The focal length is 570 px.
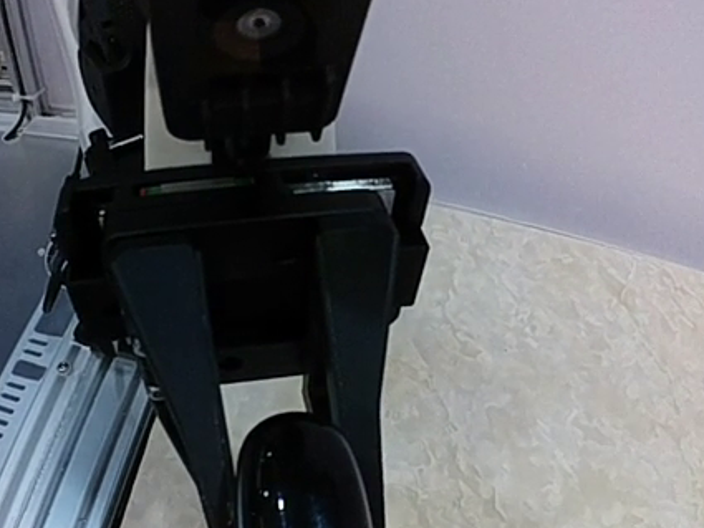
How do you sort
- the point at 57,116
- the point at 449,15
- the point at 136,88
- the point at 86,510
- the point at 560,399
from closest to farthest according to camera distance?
the point at 136,88 → the point at 86,510 → the point at 560,399 → the point at 449,15 → the point at 57,116

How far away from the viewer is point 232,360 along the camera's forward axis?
0.541ft

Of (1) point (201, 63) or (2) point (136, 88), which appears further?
(2) point (136, 88)

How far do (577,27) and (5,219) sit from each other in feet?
1.948

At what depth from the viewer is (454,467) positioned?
402 millimetres

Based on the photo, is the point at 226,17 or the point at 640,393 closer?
the point at 226,17

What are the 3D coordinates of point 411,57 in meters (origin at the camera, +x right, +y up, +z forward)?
(0.061, 0.205, 0.536)

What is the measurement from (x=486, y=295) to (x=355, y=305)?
0.418 metres

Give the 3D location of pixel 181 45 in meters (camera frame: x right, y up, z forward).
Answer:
(-0.027, 0.036, 0.085)

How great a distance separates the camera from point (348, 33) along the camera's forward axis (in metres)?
0.089

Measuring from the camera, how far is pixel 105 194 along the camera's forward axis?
0.137 metres

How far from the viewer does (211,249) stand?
0.134m

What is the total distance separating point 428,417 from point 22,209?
17.47 inches

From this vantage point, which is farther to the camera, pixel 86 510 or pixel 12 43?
pixel 12 43

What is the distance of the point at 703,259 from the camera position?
654 millimetres

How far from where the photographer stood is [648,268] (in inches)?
23.23

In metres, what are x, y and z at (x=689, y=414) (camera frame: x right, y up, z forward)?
(0.327, -0.137, 0.464)

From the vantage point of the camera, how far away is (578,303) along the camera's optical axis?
534 millimetres

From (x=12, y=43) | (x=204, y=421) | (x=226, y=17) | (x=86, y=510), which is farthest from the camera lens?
(x=12, y=43)

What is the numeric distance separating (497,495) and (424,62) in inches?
15.83

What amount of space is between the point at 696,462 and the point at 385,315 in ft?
1.521

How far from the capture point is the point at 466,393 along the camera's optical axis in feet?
1.471

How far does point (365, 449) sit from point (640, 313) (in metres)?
0.520
